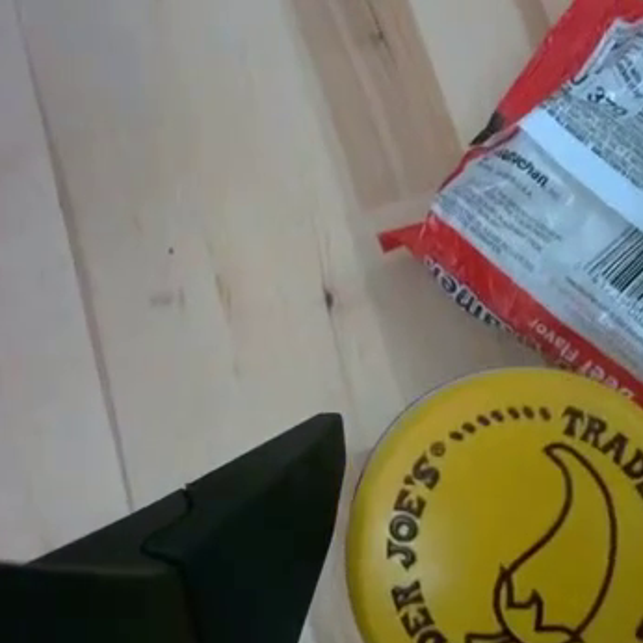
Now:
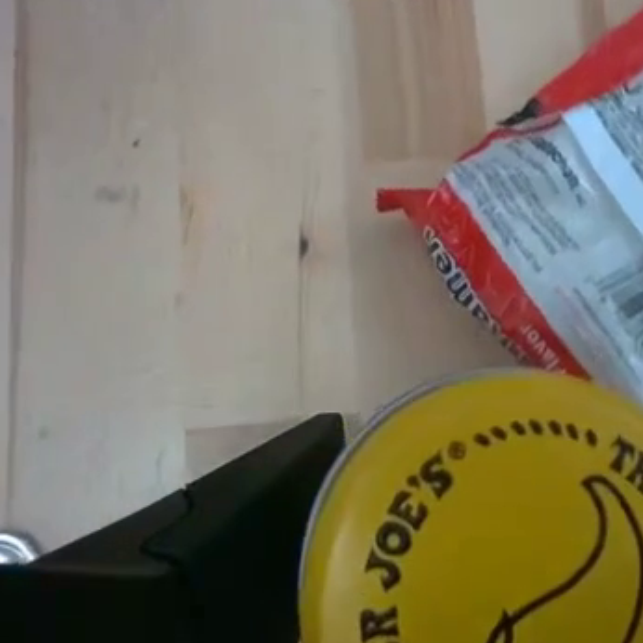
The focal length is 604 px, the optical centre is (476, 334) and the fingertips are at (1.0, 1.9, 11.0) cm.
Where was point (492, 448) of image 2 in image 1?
[465, 441]
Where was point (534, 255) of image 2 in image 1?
[524, 256]
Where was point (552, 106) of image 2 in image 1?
[511, 117]
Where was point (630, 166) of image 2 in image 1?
[591, 151]
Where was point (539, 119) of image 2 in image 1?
[502, 132]
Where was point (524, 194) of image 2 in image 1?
[502, 204]
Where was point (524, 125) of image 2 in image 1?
[491, 141]
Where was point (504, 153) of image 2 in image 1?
[477, 172]
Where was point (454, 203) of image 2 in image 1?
[443, 229]
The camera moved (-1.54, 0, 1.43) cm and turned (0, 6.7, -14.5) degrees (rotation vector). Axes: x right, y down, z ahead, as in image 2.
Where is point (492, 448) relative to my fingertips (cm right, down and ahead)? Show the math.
Match in image 1: (465, 441)
Lens distortion: small
Corrected for the turn = (465, 441) rotated by (0, -6.7, 14.5) degrees = (368, 427)
Disparity in x = 368 − 492 = -124 px
Pixels from centre = 368 − 476 = -108 px
Depth = (focal length × move right − pixels from centre × move ahead) / disparity = (604 × (-1.54) − (-108) × 1.43) / (-124) = (-930.16 − (-154.44)) / (-124) = -775.72 / (-124) = 6.3 cm
Right of the camera = (x − centre x) × depth / focal length = (492 − 476) × 6.3 / 604 = 0.2 cm
Down from the camera = (y − centre y) × depth / focal length = (448 − 334) × 6.3 / 604 = 1.2 cm
Offset = (right, down, depth) − fingertips = (0.2, 1.2, 6.3) − (1.0, 1.9, 11.0) = (-0.8, -0.7, -4.7) cm
Between the fingers? no
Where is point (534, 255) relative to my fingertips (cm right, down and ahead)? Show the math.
Match in image 1: (524, 256)
Lens distortion: small
Corrected for the turn = (524, 256) rotated by (0, -6.7, 14.5) degrees = (472, 262)
Disparity in x = 472 − 534 = -62 px
Pixels from centre = 472 − 476 = -4 px
Depth = (focal length × move right − pixels from centre × move ahead) / disparity = (604 × (-1.54) − (-4) × 1.43) / (-62) = (-930.16 − (-5.72)) / (-62) = -924.44 / (-62) = 14.9 cm
Right of the camera = (x − centre x) × depth / focal length = (534 − 476) × 14.9 / 604 = 1.4 cm
Down from the camera = (y − centre y) × depth / focal length = (255 − 334) × 14.9 / 604 = -1.9 cm
Offset = (right, down, depth) − fingertips = (1.4, -1.9, 14.9) − (1.0, 1.9, 11.0) = (0.4, -3.8, 3.9) cm
Between the fingers? no
